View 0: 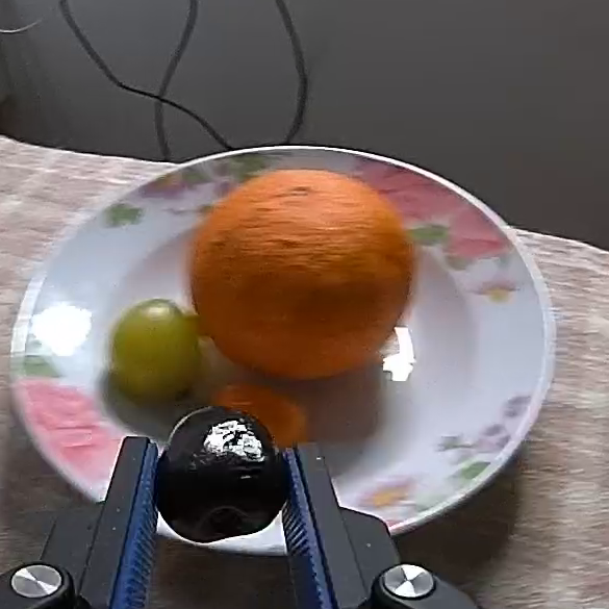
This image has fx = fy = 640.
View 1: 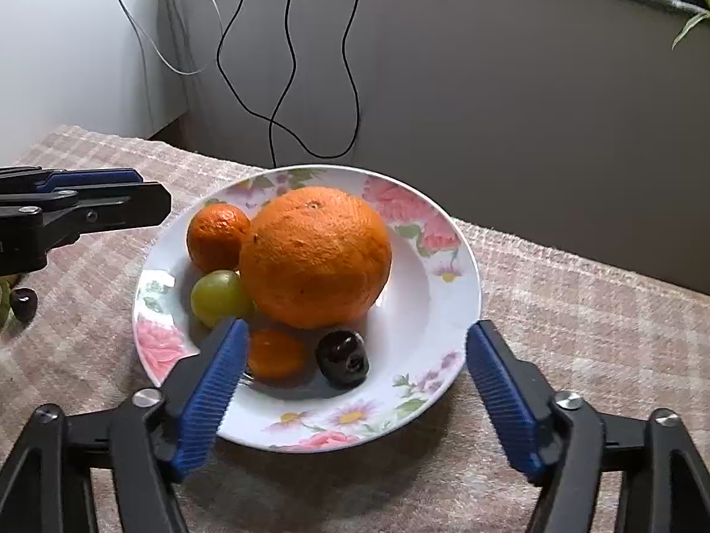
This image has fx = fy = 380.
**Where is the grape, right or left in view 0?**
left

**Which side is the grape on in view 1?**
left

